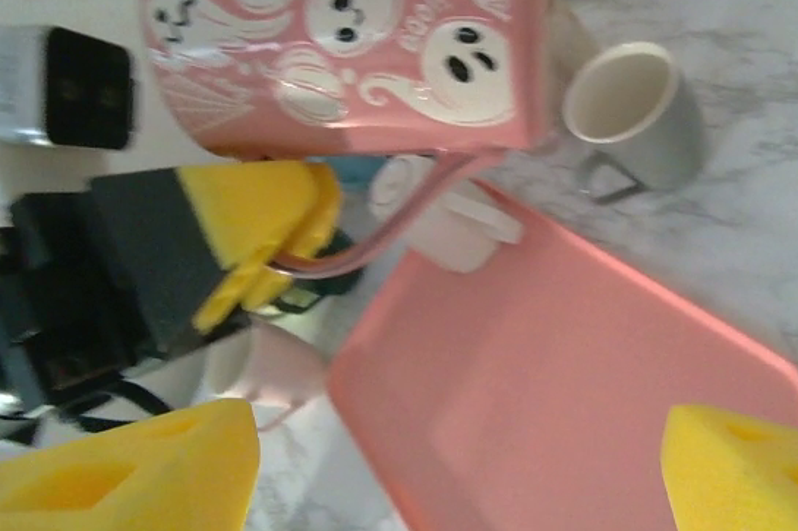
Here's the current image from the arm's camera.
Looking from the gripper camera, is the white mug at (461, 228) or the pink mug at (371, 19) the one farther from the fingertips?
A: the pink mug
B: the white mug
B

Which way in the frame, right or left, does the pink tray at (504, 392) need to be nudged to align with the gripper?
A: left
B: right
A

Which vertical direction in the frame gets the pink tray at (504, 392) over to the white mug at (461, 228)?
A: down
B: up
B

quick depth q: does the pink tray at (504, 392) need to go farther from the cam or closer to the cam to get to the pink mug at (371, 19)?
A: farther
B: closer
B

